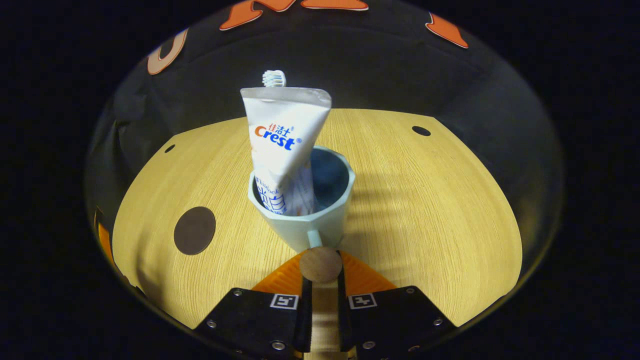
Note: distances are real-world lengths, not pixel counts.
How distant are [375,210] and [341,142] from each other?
18.0 centimetres

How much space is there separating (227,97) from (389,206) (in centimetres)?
56.9

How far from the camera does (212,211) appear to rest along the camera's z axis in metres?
0.205

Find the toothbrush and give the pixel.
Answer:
[274,78]

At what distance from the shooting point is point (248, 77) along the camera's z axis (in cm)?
32.9

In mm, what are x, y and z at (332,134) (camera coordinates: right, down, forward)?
(25, -127, 338)

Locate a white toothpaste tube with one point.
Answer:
[282,145]

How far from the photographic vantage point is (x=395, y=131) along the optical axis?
1.114 feet

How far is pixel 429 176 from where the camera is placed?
0.765 ft

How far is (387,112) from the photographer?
0.427 m

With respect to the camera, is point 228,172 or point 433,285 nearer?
point 433,285

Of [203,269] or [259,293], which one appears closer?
[259,293]

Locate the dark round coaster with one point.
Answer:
(194, 230)

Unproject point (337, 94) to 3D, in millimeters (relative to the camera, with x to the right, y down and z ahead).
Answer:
(48, -297, 396)

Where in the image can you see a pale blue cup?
(320, 220)

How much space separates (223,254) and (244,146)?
26.6cm

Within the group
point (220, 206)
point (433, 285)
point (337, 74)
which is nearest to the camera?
point (433, 285)

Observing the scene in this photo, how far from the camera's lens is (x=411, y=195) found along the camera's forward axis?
210 mm

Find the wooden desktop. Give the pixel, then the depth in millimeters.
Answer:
(430, 210), 189 millimeters

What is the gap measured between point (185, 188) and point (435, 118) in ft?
2.528

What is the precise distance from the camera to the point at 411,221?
18.1 centimetres

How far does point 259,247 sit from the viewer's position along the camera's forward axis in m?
0.167
